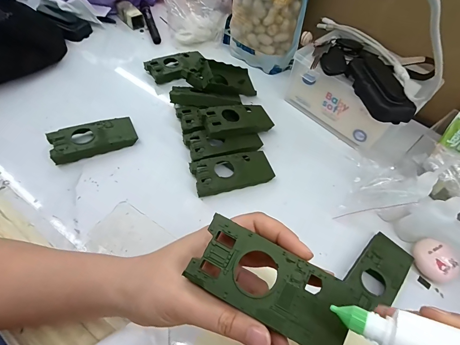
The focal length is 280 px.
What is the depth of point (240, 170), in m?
0.349
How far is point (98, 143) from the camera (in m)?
0.355
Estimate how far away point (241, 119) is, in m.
0.383
